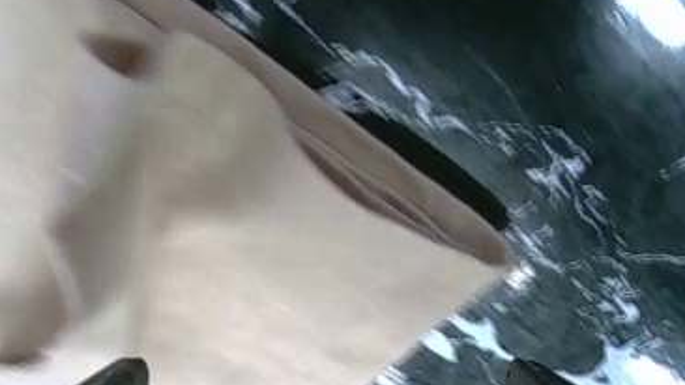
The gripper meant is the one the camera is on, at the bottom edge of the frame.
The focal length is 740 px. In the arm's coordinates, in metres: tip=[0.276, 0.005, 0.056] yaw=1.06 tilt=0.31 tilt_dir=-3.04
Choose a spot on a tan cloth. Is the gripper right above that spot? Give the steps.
Tan cloth: pixel (8, 184)
Spot straight below the gripper: (359, 249)
Gap right in the image ≈ -0.093 m
Gap up in the image ≈ 0.012 m
Image right, in the arm's axes = (cos(yaw), sin(yaw)) = (cos(1.06), sin(1.06)) = (0.489, 0.872)
Image up, in the arm's axes = (-sin(yaw), cos(yaw)) = (-0.872, 0.489)
Move = gap right × image right + gap up × image up = -0.093 × (0.489, 0.872) + 0.012 × (-0.872, 0.489) = (-0.056, -0.075) m
New position = tip + move = (0.276, 0.005) + (-0.056, -0.075) = (0.220, -0.070) m
Distance to move = √((-0.056)² + (-0.075)²) = 0.094 m
Lined up (within 0.02 m)? 0.094 ≥ 0.02, so no
